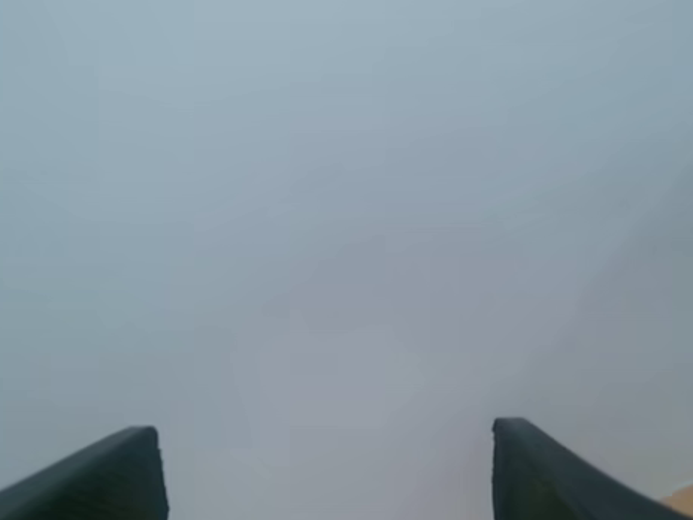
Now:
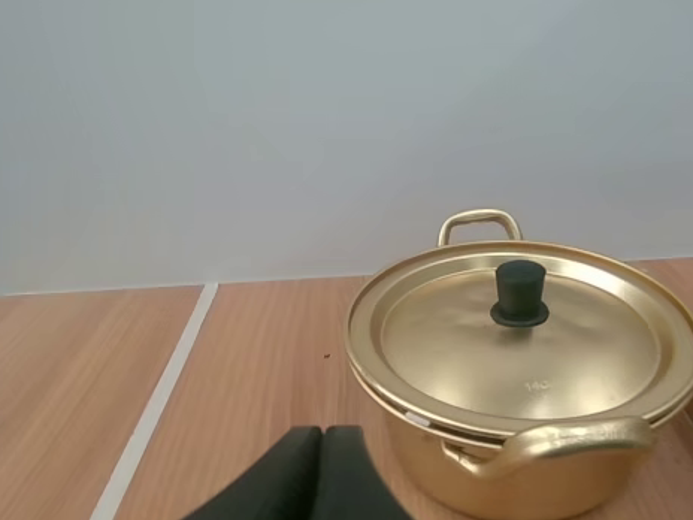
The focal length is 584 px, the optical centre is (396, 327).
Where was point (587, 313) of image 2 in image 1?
out of view
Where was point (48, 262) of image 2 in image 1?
out of view
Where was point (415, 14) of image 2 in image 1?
[388, 426]
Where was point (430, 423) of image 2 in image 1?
out of view
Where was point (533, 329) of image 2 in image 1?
out of view
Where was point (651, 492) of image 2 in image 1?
out of view
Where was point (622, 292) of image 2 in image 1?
out of view
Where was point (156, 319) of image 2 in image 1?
out of view
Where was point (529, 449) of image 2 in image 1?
out of view
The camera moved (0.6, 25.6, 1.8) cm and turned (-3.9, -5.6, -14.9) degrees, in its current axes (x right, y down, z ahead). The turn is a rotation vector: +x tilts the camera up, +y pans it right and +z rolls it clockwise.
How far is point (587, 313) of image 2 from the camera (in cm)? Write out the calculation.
Match in image 1: out of view, so can't triangulate
Depth ≈ 29.4 cm
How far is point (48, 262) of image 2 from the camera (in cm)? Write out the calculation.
Match in image 1: out of view, so can't triangulate
Depth ≈ 48.5 cm
